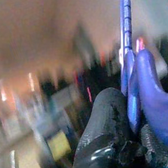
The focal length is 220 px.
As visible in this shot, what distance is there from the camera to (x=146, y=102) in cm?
6.4

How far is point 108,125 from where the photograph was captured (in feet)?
0.214

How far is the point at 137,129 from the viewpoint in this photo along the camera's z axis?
68mm

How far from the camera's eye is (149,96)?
6.5cm

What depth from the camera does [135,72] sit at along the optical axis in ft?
0.242

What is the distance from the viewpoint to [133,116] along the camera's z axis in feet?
0.229

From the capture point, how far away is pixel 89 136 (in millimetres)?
65

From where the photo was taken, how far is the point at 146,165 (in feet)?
0.202
